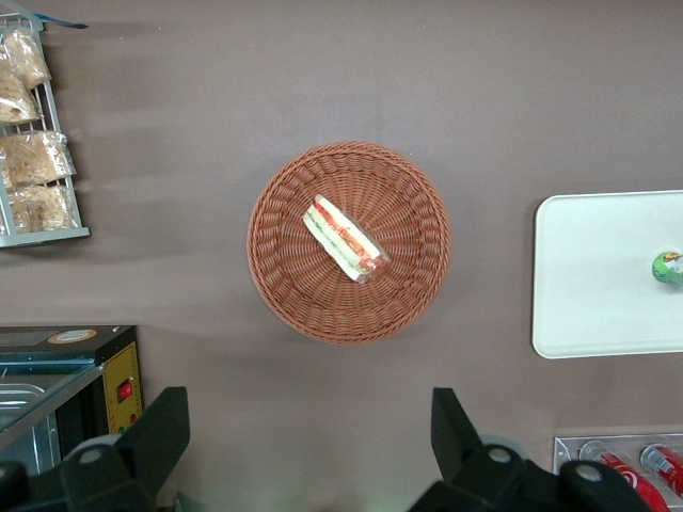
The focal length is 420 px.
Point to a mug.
I can't spot any mug.
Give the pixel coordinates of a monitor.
No monitor in view, so I can't say.
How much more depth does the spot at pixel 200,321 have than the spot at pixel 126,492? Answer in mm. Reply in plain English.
That's about 556 millimetres.
